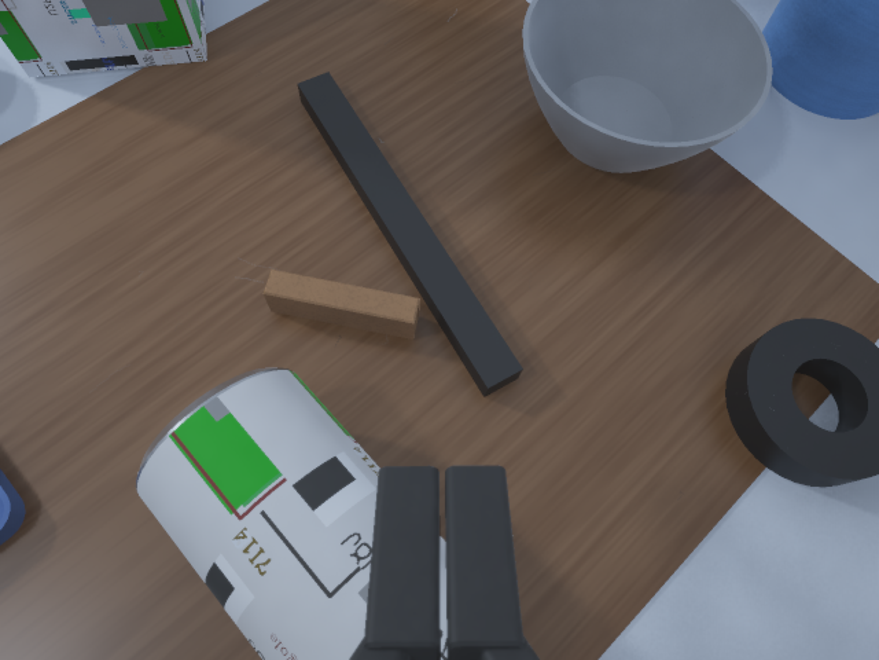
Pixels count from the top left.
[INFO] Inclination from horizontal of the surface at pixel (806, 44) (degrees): 87
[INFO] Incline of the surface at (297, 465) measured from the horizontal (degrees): 21
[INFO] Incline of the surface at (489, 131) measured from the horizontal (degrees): 0
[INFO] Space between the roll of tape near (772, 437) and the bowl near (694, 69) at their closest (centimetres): 8.3
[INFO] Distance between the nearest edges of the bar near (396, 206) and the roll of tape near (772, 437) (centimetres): 9.3
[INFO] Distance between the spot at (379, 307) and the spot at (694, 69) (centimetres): 21.0
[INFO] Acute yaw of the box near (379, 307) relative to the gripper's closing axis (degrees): 11
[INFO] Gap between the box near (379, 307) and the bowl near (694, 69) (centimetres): 10.1
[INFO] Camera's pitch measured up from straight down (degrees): 23
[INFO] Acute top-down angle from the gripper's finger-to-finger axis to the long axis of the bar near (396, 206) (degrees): 60
